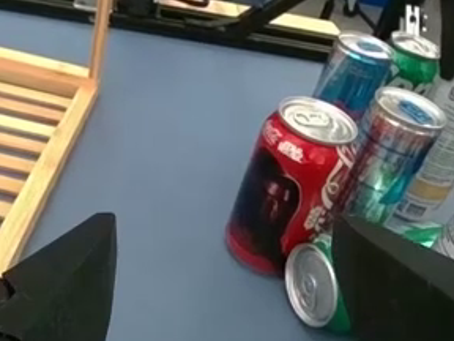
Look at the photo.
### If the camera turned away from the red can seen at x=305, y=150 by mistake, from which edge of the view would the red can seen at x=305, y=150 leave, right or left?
right

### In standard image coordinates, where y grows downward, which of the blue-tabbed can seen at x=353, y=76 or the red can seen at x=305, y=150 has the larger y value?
the red can

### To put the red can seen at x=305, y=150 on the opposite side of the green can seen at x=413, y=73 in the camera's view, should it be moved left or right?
right

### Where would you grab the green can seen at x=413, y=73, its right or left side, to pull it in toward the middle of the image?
left

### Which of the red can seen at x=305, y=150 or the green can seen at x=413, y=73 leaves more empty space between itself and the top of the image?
the red can

